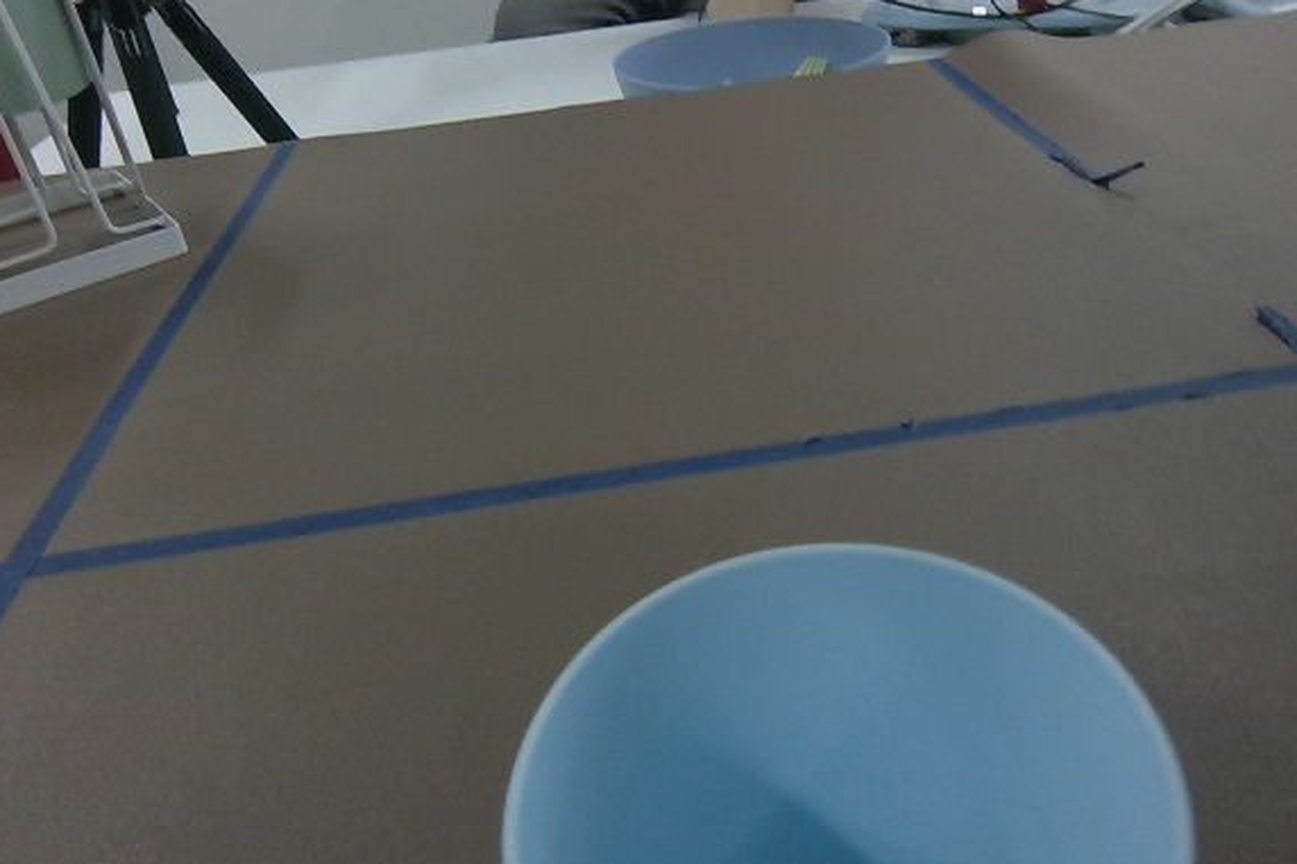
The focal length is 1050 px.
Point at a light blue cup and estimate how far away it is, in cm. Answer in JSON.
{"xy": [821, 747], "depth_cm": 17.4}
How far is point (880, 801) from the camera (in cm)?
17.3
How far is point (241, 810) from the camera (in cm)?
22.7
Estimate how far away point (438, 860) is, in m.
0.212
